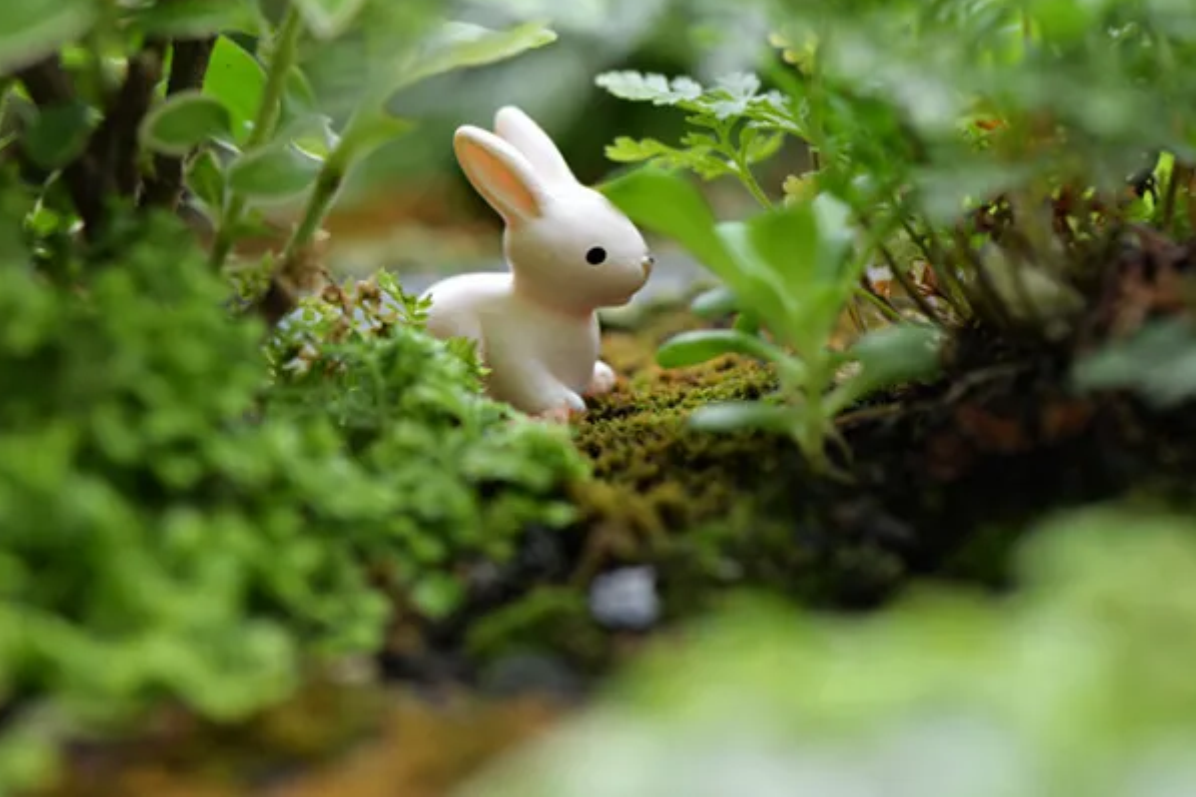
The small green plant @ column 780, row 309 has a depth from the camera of 19 centimetres.
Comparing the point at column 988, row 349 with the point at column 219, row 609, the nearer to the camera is the point at column 219, row 609.
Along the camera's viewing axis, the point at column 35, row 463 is 16 centimetres out.
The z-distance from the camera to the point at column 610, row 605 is 18 centimetres.
